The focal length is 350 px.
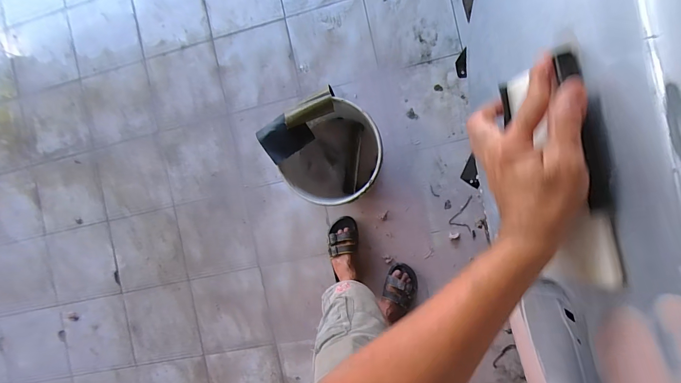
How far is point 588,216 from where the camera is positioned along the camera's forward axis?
0.284 metres

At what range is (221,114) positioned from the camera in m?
1.328

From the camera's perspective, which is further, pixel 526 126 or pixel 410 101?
pixel 410 101

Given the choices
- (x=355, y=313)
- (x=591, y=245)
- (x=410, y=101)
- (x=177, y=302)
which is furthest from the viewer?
(x=177, y=302)

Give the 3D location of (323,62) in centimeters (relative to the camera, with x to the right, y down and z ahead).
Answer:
(-6.4, -47.5, 128.0)

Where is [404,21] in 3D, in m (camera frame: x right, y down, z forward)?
(0.229, -0.609, 1.242)

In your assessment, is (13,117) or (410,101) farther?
(13,117)

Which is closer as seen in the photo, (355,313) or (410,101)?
(355,313)

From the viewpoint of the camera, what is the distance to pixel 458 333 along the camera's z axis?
0.946ft

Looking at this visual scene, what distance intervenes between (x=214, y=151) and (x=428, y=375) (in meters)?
1.234

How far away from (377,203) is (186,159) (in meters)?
0.758

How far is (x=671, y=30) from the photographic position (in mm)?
224

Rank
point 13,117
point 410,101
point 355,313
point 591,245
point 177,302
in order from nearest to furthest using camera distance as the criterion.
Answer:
point 591,245 → point 355,313 → point 410,101 → point 177,302 → point 13,117

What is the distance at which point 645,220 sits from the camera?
0.837 ft

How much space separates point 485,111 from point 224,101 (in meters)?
1.174

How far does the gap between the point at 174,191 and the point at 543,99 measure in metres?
1.355

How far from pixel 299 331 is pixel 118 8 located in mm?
1491

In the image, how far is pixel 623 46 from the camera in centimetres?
25.3

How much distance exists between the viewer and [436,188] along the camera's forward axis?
48.54 inches

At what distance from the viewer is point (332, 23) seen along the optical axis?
4.192ft

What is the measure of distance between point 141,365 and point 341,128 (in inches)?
47.31

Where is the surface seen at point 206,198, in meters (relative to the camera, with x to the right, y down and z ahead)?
(-0.510, 0.025, 1.317)

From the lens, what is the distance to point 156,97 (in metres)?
1.373
